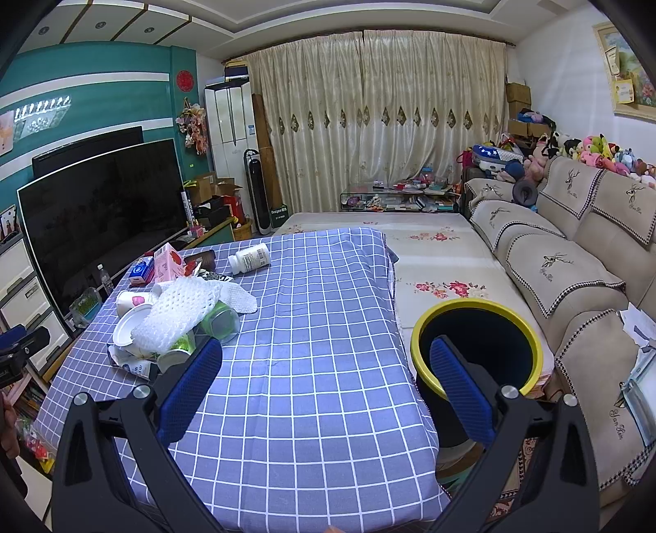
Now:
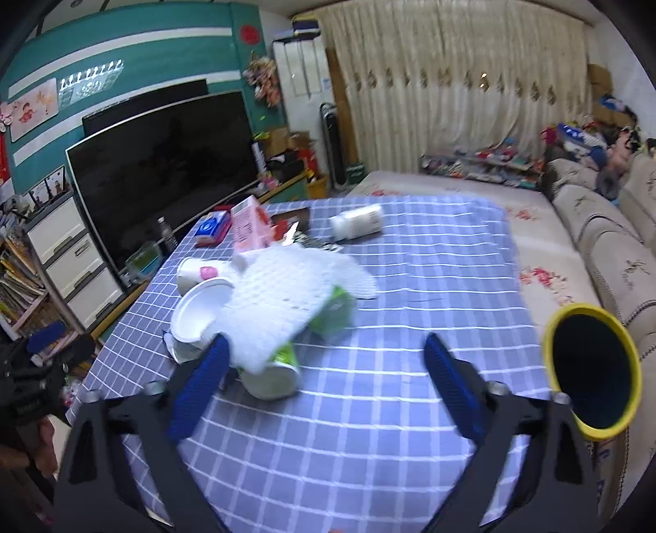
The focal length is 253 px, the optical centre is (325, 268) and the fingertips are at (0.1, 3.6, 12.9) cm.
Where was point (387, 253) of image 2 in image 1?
[269, 280]
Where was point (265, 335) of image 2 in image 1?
[169, 330]
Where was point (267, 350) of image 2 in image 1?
[169, 338]
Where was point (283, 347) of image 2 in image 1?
[181, 338]
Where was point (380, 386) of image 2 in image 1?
[253, 369]
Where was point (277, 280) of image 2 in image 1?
[181, 300]
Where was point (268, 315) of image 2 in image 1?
[172, 320]
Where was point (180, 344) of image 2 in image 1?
[119, 350]
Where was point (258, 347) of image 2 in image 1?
[164, 337]
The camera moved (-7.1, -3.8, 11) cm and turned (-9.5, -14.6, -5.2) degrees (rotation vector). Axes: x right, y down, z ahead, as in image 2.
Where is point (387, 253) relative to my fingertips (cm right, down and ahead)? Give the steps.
Same point in image 1: (269, 280)
Lens distortion: small
Corrected for the turn = (269, 280) rotated by (9.5, 14.6, 5.2) degrees = (335, 236)
Parallax in x = 335 - 387 = -52 px
Pixels from centre = 335 - 325 = 10 px
Depth = (focal length × move right - pixels from centre × move ahead) / parallax = (253 × (-7.1) - 10 × 11) / (-52) = (-1796.3 - 110) / (-52) = -1906.3 / (-52) = 36.7 cm
Right of the camera = (x - centre x) × depth / focal length = (387 - 325) × 36.7 / 253 = 9.0 cm
Down from the camera = (y - centre y) × depth / focal length = (253 - 268) × 36.7 / 253 = -2.2 cm
From the fingertips = (right, down, depth) - fingertips = (9.0, -2.2, 36.7) - (0.1, 3.6, 12.9) = (8.9, -5.8, 23.8) cm
Between the fingers? no
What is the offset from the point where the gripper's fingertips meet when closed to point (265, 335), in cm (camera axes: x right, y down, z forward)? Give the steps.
Same point in image 1: (169, 330)
Lens distortion: too large to triangulate
Depth by eye ≈ 18.6 cm
Right of the camera ≈ -4.7 cm
Down from the camera ≈ 5.1 cm
From the fingertips = (right, down, depth) - fingertips = (-4.7, 5.1, 18.6) - (0.1, 3.6, 12.9) = (-4.8, 1.5, 5.7) cm
Between the fingers? no
